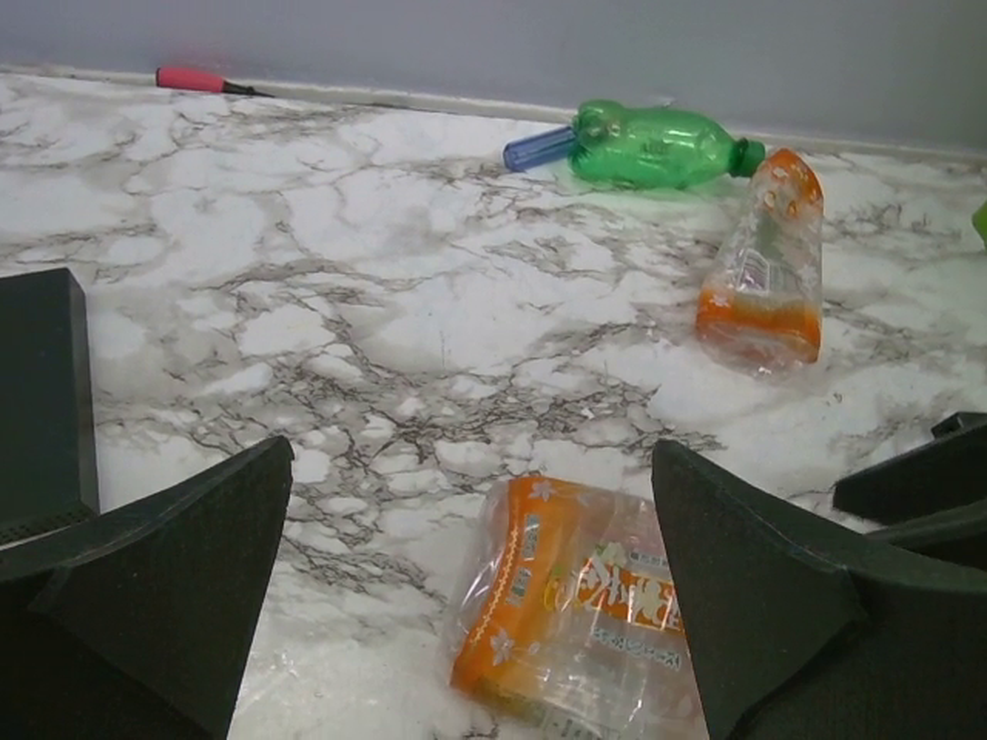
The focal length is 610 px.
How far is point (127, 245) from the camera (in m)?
0.412
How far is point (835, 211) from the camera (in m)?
0.537
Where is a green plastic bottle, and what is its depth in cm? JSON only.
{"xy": [628, 147], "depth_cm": 48.7}
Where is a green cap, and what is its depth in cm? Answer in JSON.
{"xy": [748, 153], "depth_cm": 49.8}
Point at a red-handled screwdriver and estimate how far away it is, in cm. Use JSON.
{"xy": [176, 77], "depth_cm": 51.4}
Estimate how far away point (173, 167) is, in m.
0.459
